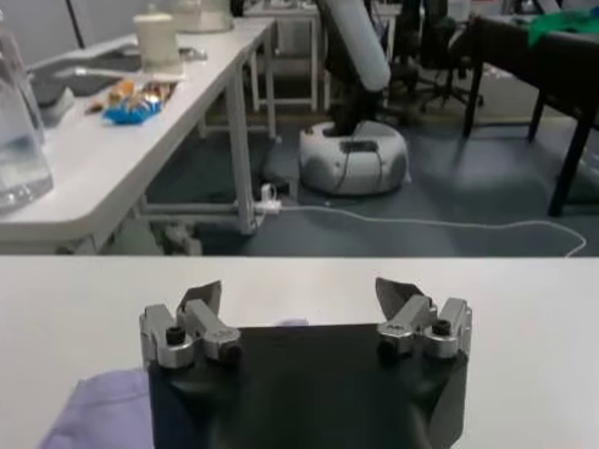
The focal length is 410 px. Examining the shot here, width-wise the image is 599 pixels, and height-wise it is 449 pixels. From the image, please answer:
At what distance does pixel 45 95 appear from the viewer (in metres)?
0.73

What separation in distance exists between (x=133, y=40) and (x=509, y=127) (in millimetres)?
2599

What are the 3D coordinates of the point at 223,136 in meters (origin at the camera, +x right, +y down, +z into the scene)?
(-0.533, -0.625, 2.886)

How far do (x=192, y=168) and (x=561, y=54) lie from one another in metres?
1.97

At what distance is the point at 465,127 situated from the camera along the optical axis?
9.248 ft

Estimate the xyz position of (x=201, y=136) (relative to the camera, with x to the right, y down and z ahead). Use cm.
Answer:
(-69.1, -62.8, 289.9)

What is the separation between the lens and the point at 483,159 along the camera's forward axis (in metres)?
2.51

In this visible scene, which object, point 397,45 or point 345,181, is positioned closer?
point 345,181

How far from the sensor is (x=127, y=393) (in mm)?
243

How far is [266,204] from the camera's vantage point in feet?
6.51

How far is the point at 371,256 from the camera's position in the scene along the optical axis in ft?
5.54

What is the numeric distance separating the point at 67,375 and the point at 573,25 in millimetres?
2424

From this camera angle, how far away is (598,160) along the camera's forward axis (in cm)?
240.9

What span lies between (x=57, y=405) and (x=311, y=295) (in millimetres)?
176

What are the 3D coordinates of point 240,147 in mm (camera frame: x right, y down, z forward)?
(-230, -307, 1614)

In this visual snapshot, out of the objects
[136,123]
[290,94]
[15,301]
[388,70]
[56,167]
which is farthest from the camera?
[290,94]

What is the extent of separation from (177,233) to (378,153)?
3.333ft

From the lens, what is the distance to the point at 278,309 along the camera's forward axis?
0.30 metres

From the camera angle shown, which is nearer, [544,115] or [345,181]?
[345,181]

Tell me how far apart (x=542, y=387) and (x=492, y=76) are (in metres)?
4.46

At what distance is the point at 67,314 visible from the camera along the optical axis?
0.30 metres

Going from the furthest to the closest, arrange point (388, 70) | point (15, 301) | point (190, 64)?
1. point (388, 70)
2. point (190, 64)
3. point (15, 301)

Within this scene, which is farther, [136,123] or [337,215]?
[337,215]
